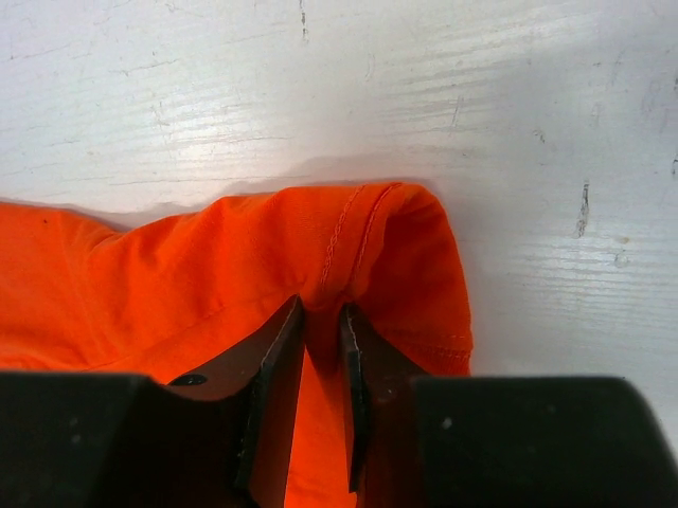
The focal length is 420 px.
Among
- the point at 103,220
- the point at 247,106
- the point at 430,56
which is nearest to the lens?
the point at 430,56

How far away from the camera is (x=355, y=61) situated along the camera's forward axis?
0.421 feet

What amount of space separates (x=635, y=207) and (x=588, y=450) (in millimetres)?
108

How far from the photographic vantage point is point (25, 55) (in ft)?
0.587

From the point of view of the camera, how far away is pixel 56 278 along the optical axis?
0.698 ft

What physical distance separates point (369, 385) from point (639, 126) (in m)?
0.099

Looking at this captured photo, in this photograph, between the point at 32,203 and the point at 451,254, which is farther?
the point at 32,203

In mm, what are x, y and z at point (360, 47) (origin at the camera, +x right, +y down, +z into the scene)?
(7, -65, 126)

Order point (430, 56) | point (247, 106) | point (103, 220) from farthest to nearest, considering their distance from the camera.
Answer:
point (103, 220) > point (247, 106) > point (430, 56)

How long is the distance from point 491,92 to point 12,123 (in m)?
0.215

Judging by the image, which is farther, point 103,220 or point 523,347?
point 103,220

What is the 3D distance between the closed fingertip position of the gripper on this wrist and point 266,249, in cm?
2.9

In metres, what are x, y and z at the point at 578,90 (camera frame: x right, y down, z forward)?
(0.064, -0.045, 0.109)

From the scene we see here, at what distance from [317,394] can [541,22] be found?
13.6 centimetres

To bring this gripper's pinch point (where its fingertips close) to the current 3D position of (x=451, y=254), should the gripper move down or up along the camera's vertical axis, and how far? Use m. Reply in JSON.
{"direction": "up", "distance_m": 0.018}

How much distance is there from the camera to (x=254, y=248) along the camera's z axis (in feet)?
0.503

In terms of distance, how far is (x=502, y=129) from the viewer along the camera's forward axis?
119 millimetres

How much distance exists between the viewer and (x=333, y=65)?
13.1cm

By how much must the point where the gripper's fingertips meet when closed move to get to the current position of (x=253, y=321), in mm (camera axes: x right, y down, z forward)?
(-28, 8, 17)

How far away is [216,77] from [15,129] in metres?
0.121

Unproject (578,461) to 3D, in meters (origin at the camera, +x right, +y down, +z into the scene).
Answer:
(0.017, 0.014, 0.029)

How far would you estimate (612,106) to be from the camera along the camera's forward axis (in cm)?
10.7

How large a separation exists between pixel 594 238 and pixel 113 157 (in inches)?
7.29

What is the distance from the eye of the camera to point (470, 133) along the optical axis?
122 mm

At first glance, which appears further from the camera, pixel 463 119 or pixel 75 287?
pixel 75 287

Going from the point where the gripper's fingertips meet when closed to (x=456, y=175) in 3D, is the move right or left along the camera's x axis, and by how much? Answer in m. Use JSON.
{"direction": "right", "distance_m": 0.042}

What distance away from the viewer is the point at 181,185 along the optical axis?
16.9 cm
